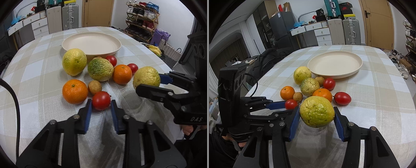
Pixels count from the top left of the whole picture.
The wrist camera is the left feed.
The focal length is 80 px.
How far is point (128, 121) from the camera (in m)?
0.07
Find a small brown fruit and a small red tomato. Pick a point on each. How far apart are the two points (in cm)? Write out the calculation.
Small brown fruit: pixel (94, 87), depth ≈ 12.9 cm
Small red tomato: pixel (101, 101), depth ≈ 10.9 cm
Difference in the image plane ≈ 2.1 cm
Depth difference = 12.9 - 10.9 = 2.0 cm
Total distance = √(difference in the image plane² + depth difference²) = √(2.1² + 2.0²) = 2.9 cm
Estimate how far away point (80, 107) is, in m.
0.13
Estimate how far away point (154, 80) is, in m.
0.10
